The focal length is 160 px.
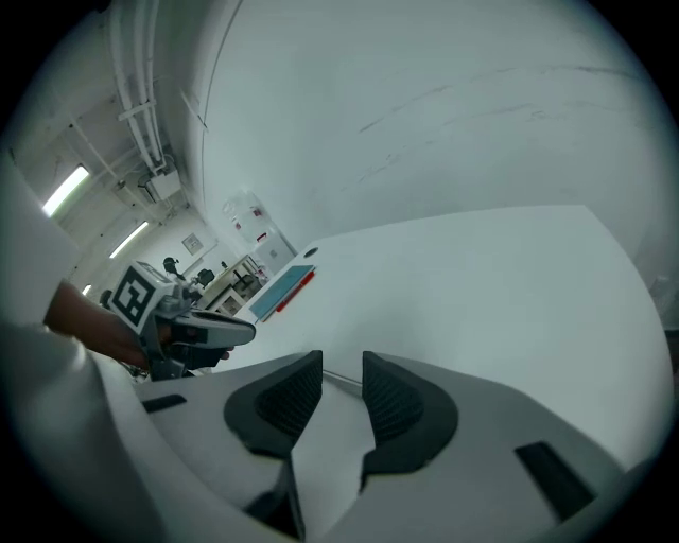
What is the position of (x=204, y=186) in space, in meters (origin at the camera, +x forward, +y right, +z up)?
(1.890, -2.173, 1.362)

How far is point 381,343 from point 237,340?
0.594 ft

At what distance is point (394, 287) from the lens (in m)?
0.250

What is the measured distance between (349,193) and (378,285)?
1.897ft

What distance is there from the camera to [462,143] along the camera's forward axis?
0.326 metres

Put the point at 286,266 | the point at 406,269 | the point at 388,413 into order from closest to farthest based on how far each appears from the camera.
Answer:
1. the point at 388,413
2. the point at 406,269
3. the point at 286,266

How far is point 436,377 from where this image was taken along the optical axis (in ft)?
0.207

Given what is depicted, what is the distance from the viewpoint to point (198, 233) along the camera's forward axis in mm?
3893

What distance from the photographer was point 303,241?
48.62 inches

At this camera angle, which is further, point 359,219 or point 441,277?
point 359,219

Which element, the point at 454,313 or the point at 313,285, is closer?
the point at 454,313

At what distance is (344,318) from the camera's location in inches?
9.87

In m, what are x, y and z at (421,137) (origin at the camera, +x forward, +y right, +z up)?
(0.383, 0.249, 0.422)

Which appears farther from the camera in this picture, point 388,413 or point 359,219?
point 359,219

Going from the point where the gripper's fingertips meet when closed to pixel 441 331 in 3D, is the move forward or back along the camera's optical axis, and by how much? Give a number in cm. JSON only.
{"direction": "forward", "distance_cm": 5.1}

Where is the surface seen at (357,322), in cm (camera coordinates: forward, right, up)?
(23.1, 2.2, -7.5)

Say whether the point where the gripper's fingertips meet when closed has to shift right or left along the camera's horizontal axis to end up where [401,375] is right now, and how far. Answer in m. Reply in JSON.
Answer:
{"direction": "right", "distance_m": 0.037}

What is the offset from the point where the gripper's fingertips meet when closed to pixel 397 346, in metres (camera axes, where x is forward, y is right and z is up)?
(0.066, 0.072, -0.033)

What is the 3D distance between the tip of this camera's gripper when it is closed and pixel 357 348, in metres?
0.104

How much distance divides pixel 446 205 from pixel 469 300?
0.464 m

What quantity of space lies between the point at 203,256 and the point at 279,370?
5854 millimetres

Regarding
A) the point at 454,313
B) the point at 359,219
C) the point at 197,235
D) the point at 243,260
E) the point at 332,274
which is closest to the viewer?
the point at 454,313

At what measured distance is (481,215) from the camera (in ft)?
0.881

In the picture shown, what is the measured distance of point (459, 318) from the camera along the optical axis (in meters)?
0.156

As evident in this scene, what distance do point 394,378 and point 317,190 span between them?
88.8 centimetres

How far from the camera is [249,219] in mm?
1256

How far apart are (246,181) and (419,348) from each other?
62.18 inches
